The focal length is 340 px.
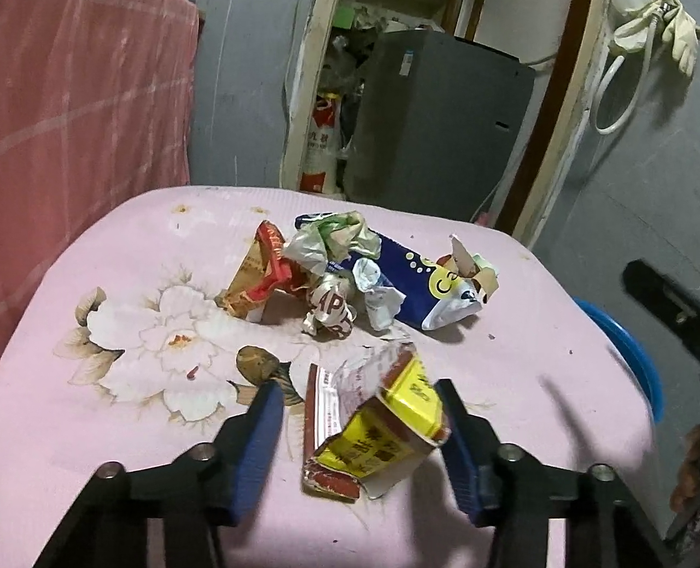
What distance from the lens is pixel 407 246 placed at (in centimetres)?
29.0

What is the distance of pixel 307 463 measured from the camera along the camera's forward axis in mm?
104

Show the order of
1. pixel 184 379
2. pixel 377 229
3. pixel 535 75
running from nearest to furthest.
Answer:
pixel 184 379 → pixel 377 229 → pixel 535 75

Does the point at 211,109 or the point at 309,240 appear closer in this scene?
the point at 309,240

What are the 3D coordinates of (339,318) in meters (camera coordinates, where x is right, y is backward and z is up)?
(-0.005, -0.167, -0.017)

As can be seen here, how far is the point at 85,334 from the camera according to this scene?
0.133 m

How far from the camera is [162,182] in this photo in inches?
17.44

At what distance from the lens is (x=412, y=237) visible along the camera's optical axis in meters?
0.306

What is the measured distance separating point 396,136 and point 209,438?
1119 millimetres

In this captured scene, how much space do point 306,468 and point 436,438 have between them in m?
0.048

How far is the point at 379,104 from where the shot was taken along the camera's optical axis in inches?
46.48

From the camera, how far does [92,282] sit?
0.537ft

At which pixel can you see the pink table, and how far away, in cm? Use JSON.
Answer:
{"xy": [79, 425], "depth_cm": 9.7}

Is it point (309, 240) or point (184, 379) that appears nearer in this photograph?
point (184, 379)

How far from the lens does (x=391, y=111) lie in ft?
3.547

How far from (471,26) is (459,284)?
6.369 feet

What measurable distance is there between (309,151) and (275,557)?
1611 mm

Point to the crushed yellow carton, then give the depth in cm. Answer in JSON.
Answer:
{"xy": [379, 431], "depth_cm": 9.1}

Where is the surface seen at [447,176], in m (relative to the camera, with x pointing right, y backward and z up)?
(0.356, -1.159, 0.401)
